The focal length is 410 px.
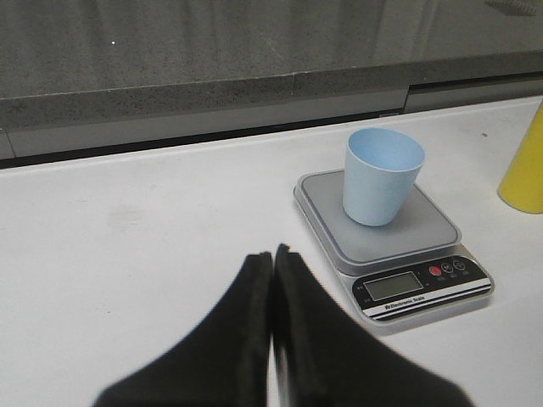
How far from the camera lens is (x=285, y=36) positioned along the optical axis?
0.70 metres

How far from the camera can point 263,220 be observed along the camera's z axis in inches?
19.32

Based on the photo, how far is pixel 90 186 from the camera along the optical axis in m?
0.52

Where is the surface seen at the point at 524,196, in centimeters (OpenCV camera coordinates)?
(31.1, 1.4, 51.7)

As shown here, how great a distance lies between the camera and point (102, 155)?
582 mm

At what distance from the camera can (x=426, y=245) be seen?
1.394 feet

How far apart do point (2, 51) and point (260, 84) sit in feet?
1.19

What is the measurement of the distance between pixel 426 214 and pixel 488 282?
0.300 feet

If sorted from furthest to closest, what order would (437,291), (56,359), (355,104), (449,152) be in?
(355,104) → (449,152) → (437,291) → (56,359)

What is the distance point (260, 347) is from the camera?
76mm

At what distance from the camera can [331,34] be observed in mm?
727

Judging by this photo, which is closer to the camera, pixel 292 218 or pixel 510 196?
pixel 292 218

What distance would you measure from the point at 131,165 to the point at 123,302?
0.720 ft

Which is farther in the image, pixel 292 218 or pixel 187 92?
pixel 187 92

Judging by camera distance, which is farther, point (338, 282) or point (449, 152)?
point (449, 152)

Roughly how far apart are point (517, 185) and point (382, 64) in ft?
0.84

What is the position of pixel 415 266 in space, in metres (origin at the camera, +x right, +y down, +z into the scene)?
(0.144, 0.082, 0.420)

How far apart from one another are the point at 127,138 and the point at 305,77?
0.866 feet

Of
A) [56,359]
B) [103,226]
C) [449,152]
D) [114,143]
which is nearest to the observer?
[56,359]

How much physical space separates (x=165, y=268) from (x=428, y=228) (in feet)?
0.91

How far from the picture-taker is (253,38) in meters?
0.69

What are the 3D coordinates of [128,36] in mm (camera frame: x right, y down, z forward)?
(-225, -231, 656)

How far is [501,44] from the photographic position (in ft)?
2.42
